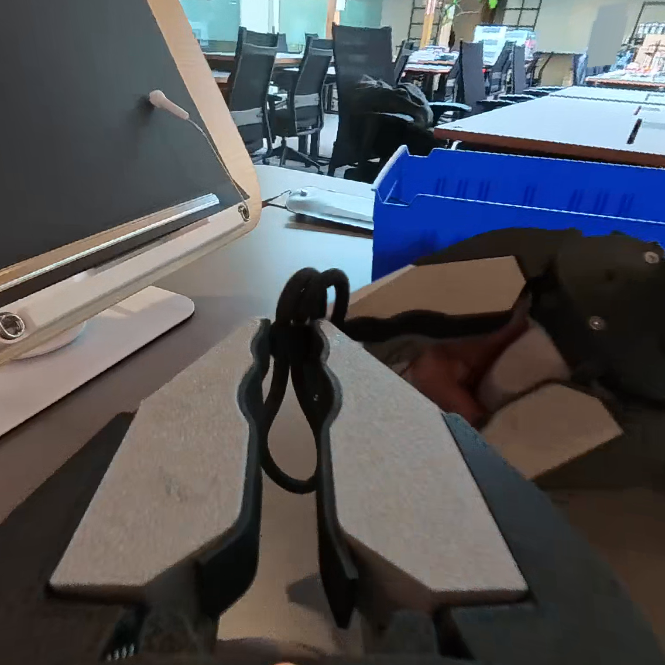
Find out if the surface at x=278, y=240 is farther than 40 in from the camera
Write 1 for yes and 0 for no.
0
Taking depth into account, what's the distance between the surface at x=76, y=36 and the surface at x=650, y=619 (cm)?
The direct distance between the surface at x=76, y=36 and the surface at x=650, y=619 works out to 40.6 cm.
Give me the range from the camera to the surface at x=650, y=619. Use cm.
The distance from the camera to the surface at x=650, y=619 is 20.1 cm.
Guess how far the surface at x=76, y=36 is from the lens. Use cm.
The surface at x=76, y=36 lies at roughly 26.9 cm from the camera.
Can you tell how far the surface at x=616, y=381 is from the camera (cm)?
Looking through the camera, the surface at x=616, y=381 is about 17.1 cm away.
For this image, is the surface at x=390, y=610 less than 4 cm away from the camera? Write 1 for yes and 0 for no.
0
